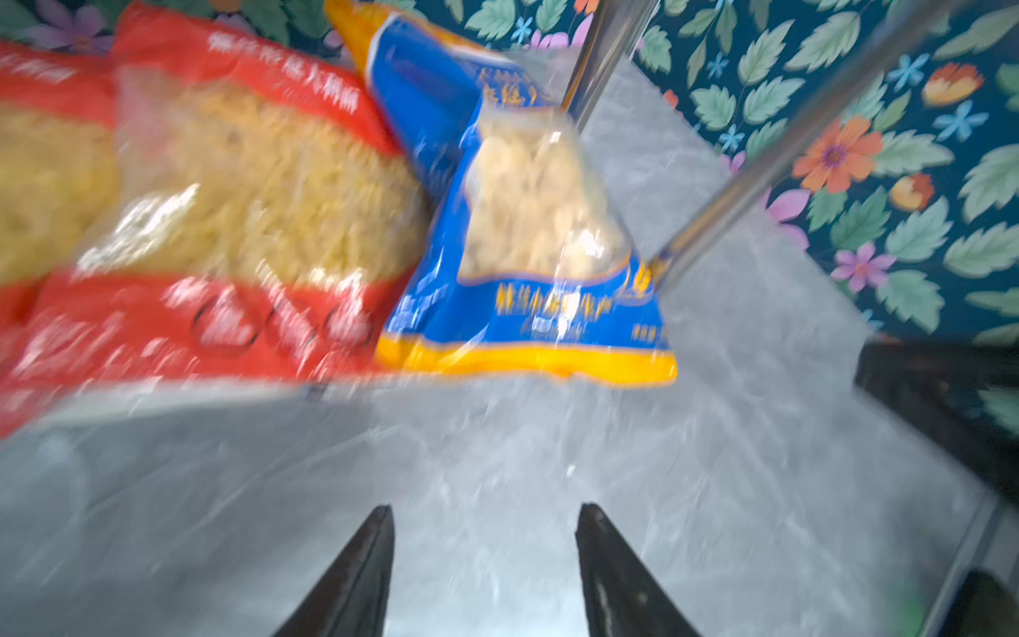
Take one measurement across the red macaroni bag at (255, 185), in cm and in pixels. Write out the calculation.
Real span: about 17.3 cm
Edge pixels: (197, 376), (296, 53)
Span in pixels = sqrt((296 - 197)^2 + (376 - 53)^2) = 338 px
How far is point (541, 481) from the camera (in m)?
0.259
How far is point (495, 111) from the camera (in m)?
0.210
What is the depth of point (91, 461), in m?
0.204
